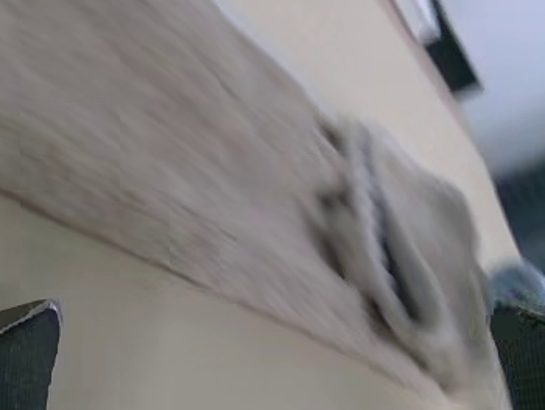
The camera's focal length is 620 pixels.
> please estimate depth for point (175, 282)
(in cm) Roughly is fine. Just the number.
13
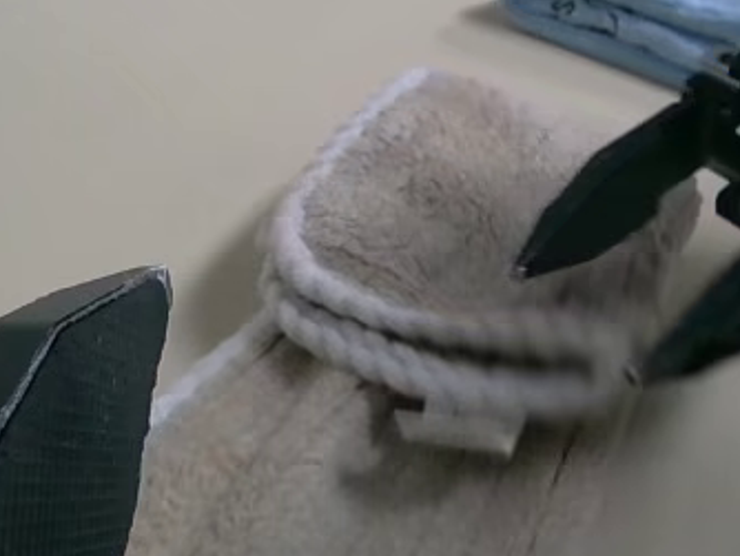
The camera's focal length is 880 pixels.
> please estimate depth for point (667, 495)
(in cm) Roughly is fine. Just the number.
21
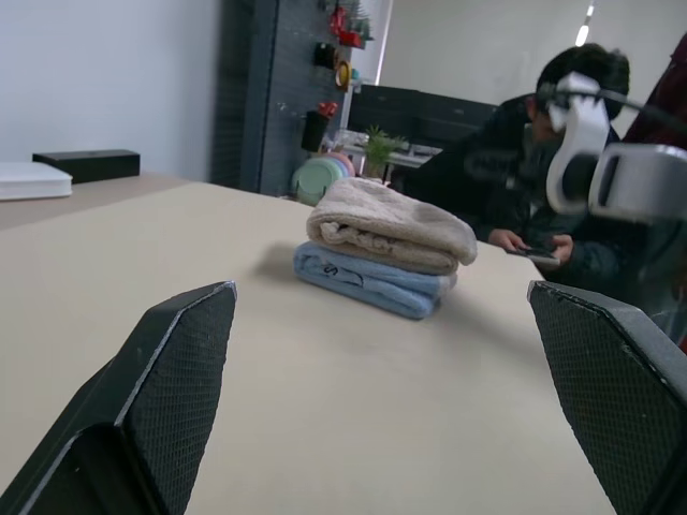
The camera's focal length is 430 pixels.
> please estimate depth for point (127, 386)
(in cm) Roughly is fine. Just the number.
6
